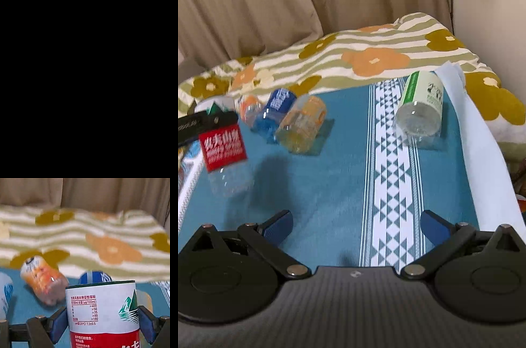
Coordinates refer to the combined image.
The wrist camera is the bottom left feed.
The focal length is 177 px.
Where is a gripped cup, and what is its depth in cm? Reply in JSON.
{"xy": [103, 319], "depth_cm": 11.7}
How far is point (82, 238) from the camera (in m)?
0.844
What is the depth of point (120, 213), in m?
1.336
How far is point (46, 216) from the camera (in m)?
1.064
